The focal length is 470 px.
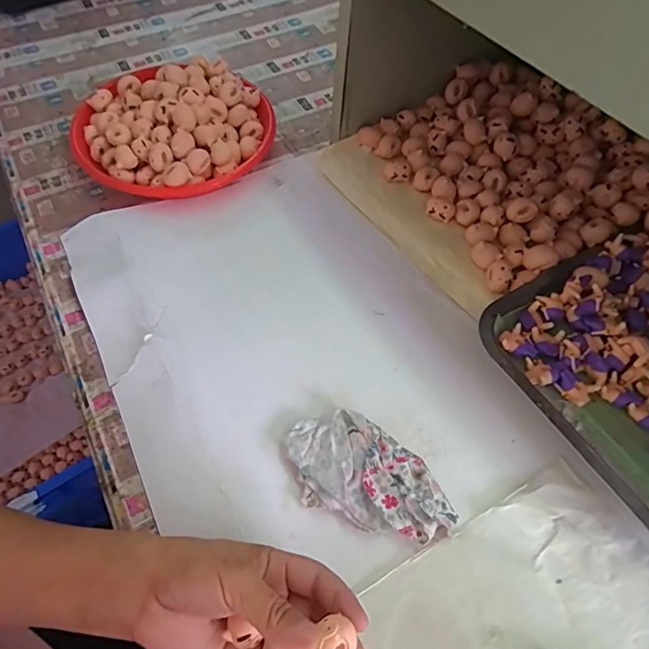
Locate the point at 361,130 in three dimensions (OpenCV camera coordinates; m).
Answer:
(0.043, -0.233, 0.563)

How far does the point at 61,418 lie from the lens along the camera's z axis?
90.3 centimetres

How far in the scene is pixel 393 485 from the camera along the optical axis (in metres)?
0.370

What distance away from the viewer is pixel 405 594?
0.340 meters

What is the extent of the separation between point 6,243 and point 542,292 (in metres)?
1.084

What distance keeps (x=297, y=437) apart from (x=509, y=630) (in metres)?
0.195

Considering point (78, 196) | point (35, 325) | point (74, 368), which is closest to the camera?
point (74, 368)

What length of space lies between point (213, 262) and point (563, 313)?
33.7cm

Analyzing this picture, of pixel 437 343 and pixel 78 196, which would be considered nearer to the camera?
pixel 437 343

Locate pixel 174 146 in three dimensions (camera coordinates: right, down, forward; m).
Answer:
(-0.166, -0.196, 0.505)

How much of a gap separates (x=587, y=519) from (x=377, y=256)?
0.292 m

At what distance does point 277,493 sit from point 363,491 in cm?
6.8

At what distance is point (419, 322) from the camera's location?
0.461 m

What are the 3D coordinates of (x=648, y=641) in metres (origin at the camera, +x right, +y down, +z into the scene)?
(0.218, 0.214, 0.334)

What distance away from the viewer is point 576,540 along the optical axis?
365mm

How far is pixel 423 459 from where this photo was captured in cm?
39.4

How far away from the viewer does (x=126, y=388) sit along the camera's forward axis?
0.405m

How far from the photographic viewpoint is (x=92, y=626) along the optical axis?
0.279 metres

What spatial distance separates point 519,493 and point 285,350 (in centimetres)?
22.3

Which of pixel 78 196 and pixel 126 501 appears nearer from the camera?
pixel 126 501

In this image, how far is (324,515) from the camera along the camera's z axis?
1.187 feet

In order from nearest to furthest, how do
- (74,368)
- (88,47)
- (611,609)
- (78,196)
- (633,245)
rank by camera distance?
(611,609) → (74,368) → (633,245) → (78,196) → (88,47)

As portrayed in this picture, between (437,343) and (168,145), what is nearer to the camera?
(437,343)
